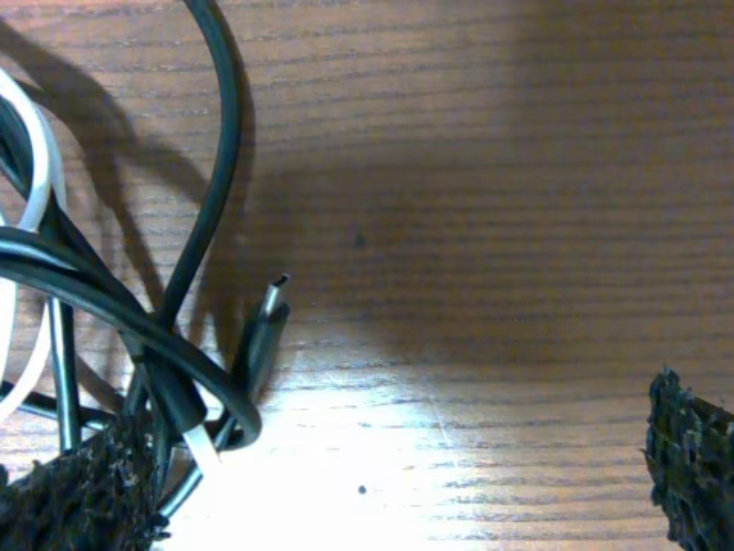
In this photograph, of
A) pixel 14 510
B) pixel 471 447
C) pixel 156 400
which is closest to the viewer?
pixel 14 510

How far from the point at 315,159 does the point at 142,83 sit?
45 millimetres

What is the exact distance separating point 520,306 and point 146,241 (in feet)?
0.307

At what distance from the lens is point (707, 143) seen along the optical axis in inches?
4.56

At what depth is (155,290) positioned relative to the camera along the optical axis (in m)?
0.124

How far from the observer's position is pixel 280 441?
0.417 ft

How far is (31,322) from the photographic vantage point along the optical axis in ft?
0.416

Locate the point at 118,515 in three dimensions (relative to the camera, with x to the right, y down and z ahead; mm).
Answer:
(-43, 42, 88)

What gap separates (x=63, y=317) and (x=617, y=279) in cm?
12.8

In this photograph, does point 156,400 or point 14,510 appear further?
point 156,400

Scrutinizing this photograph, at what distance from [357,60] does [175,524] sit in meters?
0.126

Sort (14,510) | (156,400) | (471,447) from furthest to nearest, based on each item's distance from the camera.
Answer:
(471,447) > (156,400) > (14,510)

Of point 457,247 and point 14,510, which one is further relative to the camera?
point 457,247

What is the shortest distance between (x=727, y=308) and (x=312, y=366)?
0.104 meters

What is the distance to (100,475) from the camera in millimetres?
83

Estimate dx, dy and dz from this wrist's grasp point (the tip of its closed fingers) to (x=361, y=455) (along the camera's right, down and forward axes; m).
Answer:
(-0.004, 0.011, 0.032)

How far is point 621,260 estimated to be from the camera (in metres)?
0.119

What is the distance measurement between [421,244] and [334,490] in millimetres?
67

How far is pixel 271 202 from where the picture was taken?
0.121 meters

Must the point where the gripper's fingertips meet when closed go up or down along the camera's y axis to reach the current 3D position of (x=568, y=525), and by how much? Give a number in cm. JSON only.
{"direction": "down", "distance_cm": 3.1}

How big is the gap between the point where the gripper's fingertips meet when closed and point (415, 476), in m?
0.037

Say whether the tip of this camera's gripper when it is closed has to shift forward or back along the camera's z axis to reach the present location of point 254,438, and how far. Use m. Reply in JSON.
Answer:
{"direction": "forward", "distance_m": 0.018}

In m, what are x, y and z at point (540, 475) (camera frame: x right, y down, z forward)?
(0.045, 0.051, 0.125)

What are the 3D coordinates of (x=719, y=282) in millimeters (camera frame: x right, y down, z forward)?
(87, 2, 119)

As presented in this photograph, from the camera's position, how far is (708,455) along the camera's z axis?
76 mm

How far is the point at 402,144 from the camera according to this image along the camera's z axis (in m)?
0.119

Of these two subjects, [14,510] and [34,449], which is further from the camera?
[34,449]
